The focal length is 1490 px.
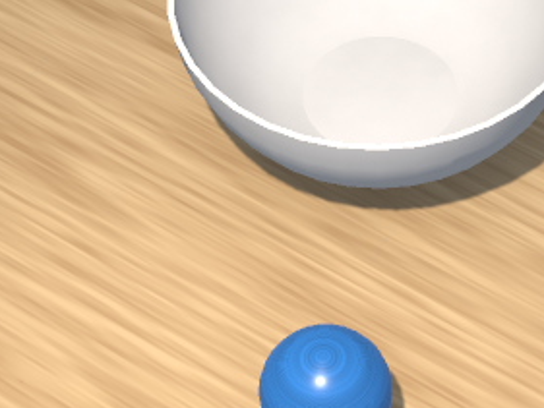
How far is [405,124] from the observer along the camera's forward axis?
2.438ft

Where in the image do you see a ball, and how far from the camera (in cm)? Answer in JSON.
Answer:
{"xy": [326, 391], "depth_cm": 59.9}

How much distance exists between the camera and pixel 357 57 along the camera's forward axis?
2.534 feet

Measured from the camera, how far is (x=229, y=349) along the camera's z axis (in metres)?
0.68

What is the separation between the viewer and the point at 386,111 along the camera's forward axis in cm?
74.9

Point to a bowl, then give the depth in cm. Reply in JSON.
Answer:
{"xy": [378, 12], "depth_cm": 78.5}

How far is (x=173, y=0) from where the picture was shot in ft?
2.29

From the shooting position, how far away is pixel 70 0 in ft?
2.67

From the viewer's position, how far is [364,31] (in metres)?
0.78
